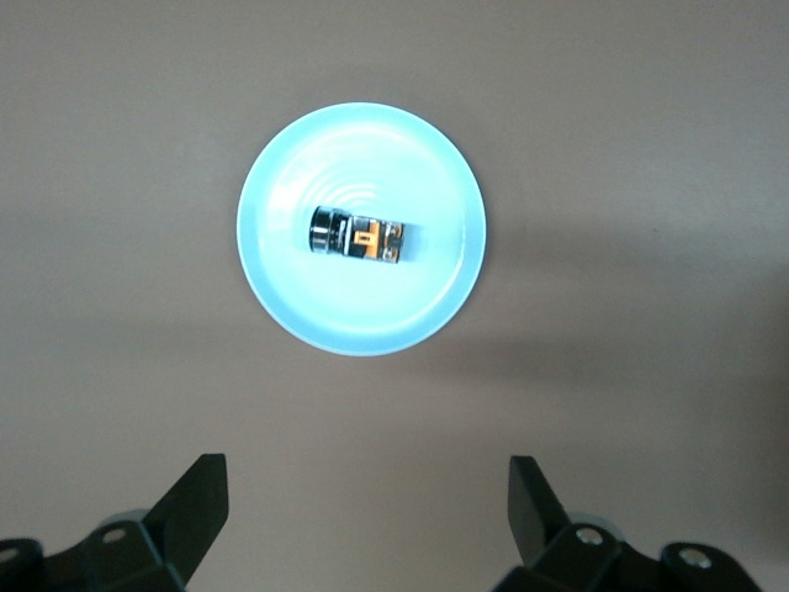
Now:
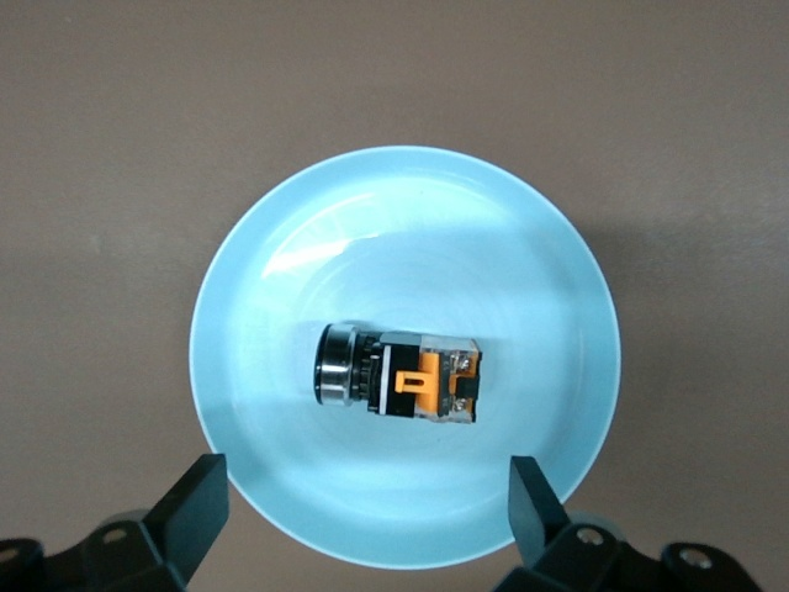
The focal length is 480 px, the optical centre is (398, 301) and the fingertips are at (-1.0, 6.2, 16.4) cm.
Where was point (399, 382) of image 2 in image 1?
[356, 237]
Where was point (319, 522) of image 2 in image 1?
[308, 320]
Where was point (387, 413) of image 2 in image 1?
[348, 255]
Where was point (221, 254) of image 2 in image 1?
[259, 161]
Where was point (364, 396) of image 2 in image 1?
[336, 246]
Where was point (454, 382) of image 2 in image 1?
[387, 239]
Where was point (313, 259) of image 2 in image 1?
[313, 169]
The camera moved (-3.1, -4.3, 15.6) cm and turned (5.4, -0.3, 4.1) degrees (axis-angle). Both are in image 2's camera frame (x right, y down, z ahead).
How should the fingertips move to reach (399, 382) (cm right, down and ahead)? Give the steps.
Same point in image 1: (356, 237)
Lens distortion: small
Corrected for the turn = (356, 237) rotated by (-5.4, 0.3, -4.1) degrees = (356, 286)
Shift in y = 286 − 382 = -96 px
Pixels from centre = 286 − 301 = -15 px
Depth = (focal length × move down − pixels from centre × move ahead) / shift = (480 × (-4.3) − (-15) × 15.6) / (-96) = (-2064 − (-234)) / (-96) = -1830 / (-96) = 19.1 cm
Right of the camera = (x − centre x) × depth / focal length = (399 − 398) × 19.1 / 480 = 0.0 cm
Down from the camera = (y − centre y) × depth / focal length = (382 − 301) × 19.1 / 480 = 3.2 cm
Offset = (right, down, depth) − fingertips = (0.0, 3.2, 19.1) − (-1.0, 6.2, 16.4) = (1.0, -3.0, 2.7) cm
Between the fingers? no
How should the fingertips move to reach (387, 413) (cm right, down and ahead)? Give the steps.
Same point in image 1: (348, 255)
Lens distortion: small
Corrected for the turn = (348, 255) rotated by (-5.4, 0.3, -4.1) degrees = (349, 304)
Shift in y = 304 − 413 = -109 px
Pixels from centre = 304 − 301 = 3 px
Depth = (focal length × move down − pixels from centre × move ahead) / shift = (480 × (-4.3) − 3 × 15.6) / (-109) = (-2064 − 46.8) / (-109) = -2110.8 / (-109) = 19.4 cm
Right of the camera = (x − centre x) × depth / focal length = (387 − 398) × 19.4 / 480 = -0.4 cm
Down from the camera = (y − centre y) × depth / focal length = (413 − 301) × 19.4 / 480 = 4.5 cm
Offset = (right, down, depth) − fingertips = (-0.4, 4.5, 19.4) − (-1.0, 6.2, 16.4) = (0.6, -1.7, 3.0) cm
Between the fingers? no
